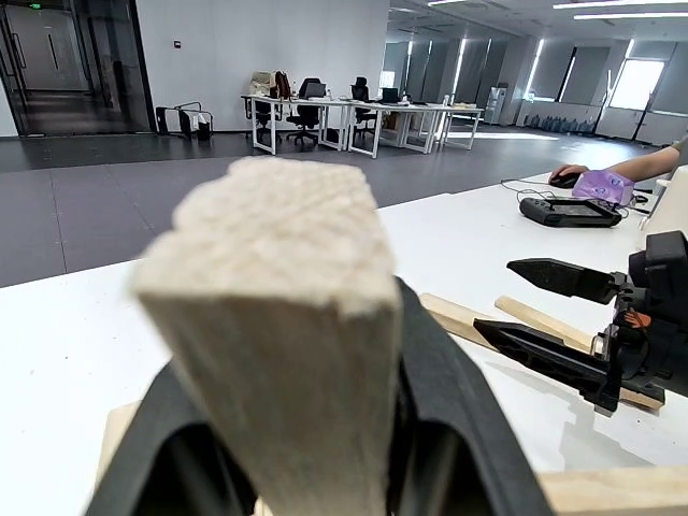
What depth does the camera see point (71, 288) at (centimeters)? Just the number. 37
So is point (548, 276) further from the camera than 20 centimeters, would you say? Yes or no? yes
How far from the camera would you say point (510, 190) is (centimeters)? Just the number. 92
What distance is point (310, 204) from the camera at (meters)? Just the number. 0.06
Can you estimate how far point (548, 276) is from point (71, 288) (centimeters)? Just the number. 49
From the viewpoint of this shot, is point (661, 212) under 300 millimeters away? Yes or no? no
